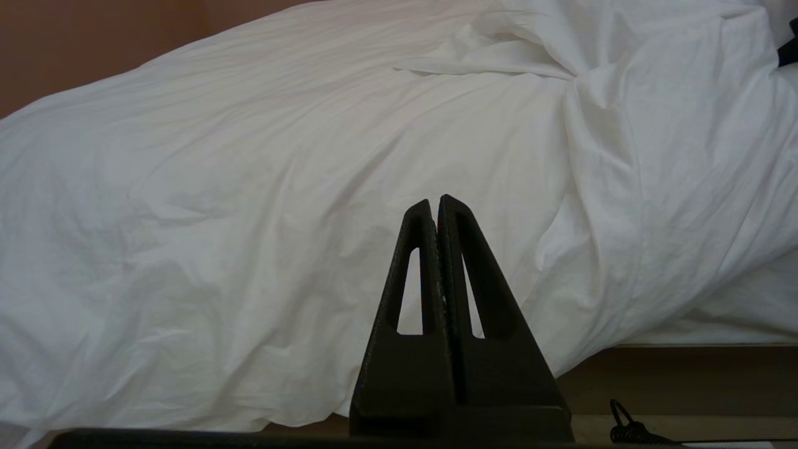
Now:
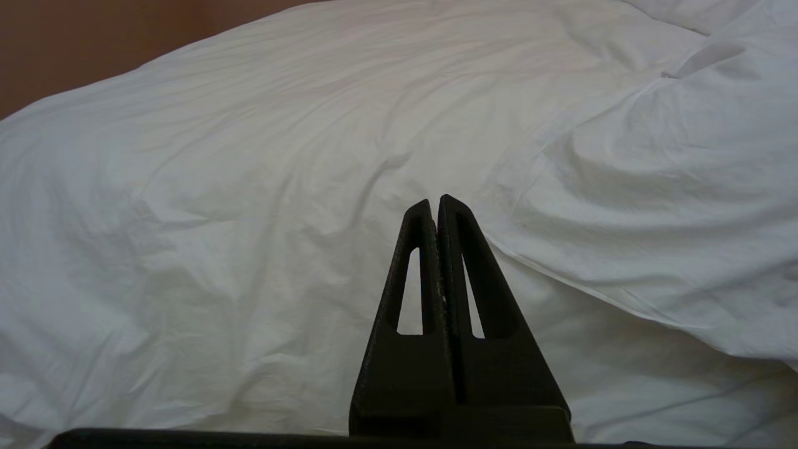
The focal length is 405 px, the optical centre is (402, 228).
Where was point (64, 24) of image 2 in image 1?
[65, 24]
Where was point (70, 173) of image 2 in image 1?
[68, 171]
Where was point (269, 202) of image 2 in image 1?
[267, 199]
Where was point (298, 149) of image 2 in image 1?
[296, 146]
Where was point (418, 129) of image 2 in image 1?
[416, 126]
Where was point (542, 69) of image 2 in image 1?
[540, 67]
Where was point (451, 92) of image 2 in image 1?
[450, 90]
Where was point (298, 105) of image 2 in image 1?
[297, 103]
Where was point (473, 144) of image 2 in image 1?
[471, 142]
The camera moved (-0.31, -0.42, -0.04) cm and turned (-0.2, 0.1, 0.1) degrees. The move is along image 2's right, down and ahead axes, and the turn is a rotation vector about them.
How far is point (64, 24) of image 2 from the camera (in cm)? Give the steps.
Same point in image 1: (65, 24)
Lens distortion: small
With the camera's turn undone = (65, 24) rotated by (0.2, -0.1, -0.1) degrees = (63, 23)
Shift in x = 63 - 64 = -1 px, too small to triangulate
Depth by eye ≈ 161.1 cm
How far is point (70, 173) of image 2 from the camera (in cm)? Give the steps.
Same point in image 1: (68, 171)
Lens distortion: too large to triangulate
Depth by eye ≈ 49.7 cm
